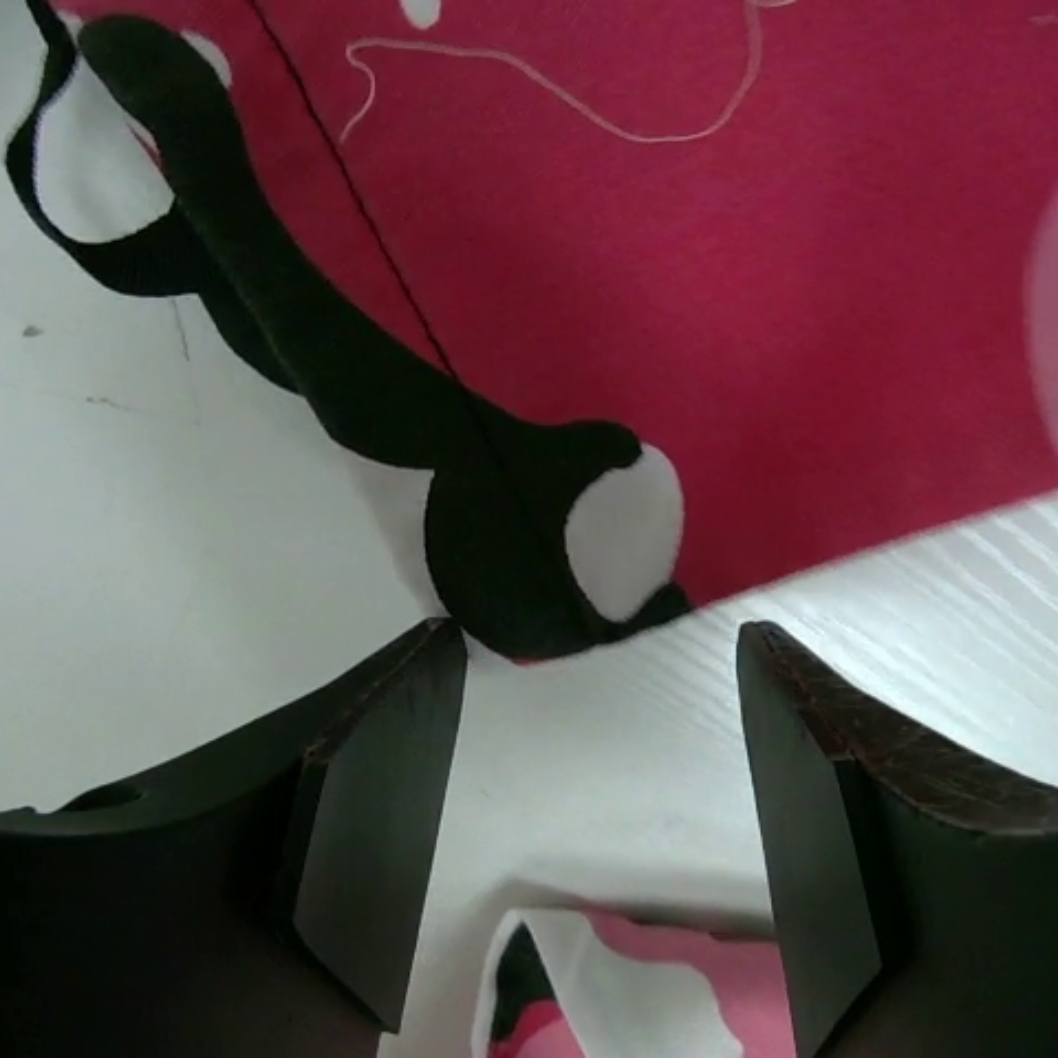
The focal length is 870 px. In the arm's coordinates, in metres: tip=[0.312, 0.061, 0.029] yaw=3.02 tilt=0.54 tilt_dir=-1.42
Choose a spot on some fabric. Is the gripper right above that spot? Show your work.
Fabric: pixel (717, 296)
Where the gripper would land: (609, 600)
Offset right in the image ≈ 0.018 m
Offset up in the image ≈ 0.056 m
Image right, in the arm's axes = (cos(yaw), sin(yaw)) = (cos(3.02), sin(3.02)) = (-0.993, 0.121)
Image up, in the arm's axes = (-sin(yaw), cos(yaw)) = (-0.121, -0.993)
Move = offset right × image right + offset up × image up = 0.018 × (-0.993, 0.121) + 0.056 × (-0.121, -0.993) = (-0.025, -0.053) m
Target = tip + move = (0.312, 0.061) + (-0.025, -0.053) = (0.287, 0.008) m
Length of the move = √((-0.025)² + (-0.053)²) = 0.059 m
Lined up (within 0.02 m)? 0.059 ≥ 0.02, so no
